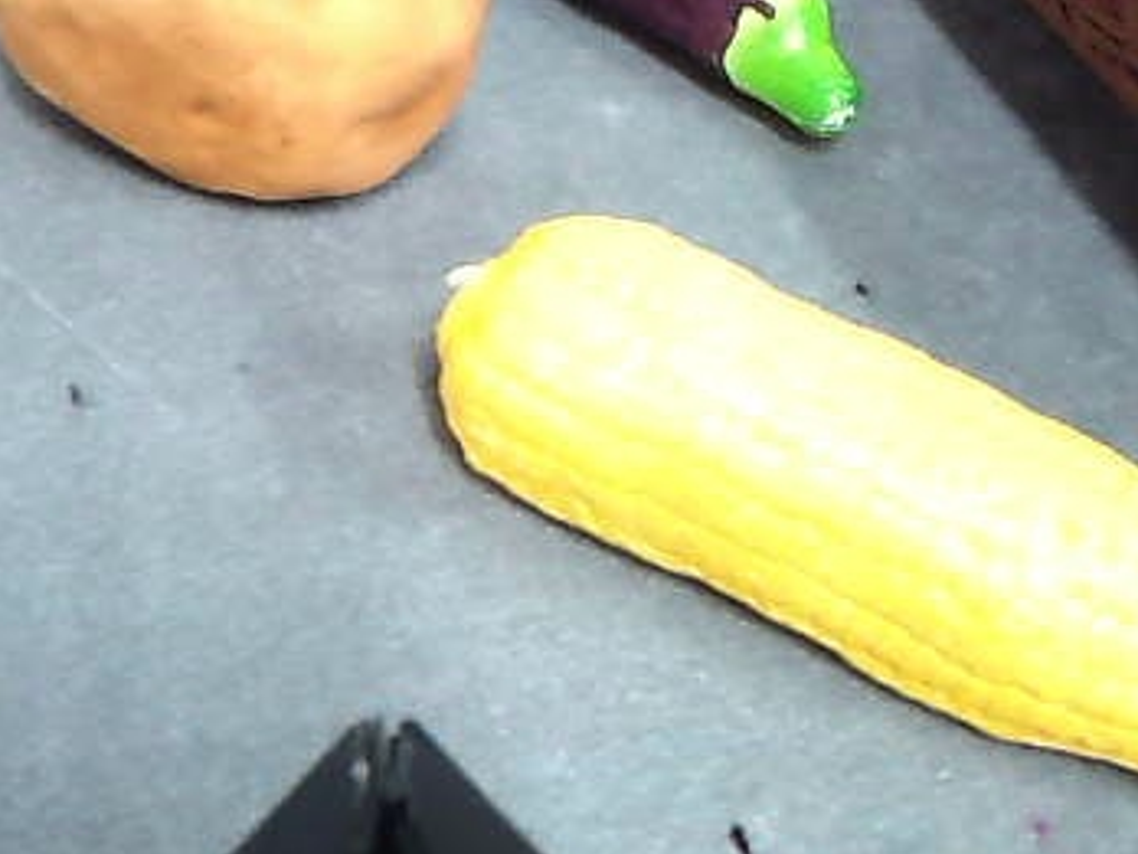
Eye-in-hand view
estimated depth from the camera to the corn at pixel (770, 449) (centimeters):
20.2
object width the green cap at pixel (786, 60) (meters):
0.027
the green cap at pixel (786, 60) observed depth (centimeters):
30.1
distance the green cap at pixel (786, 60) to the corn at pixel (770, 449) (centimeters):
13.1
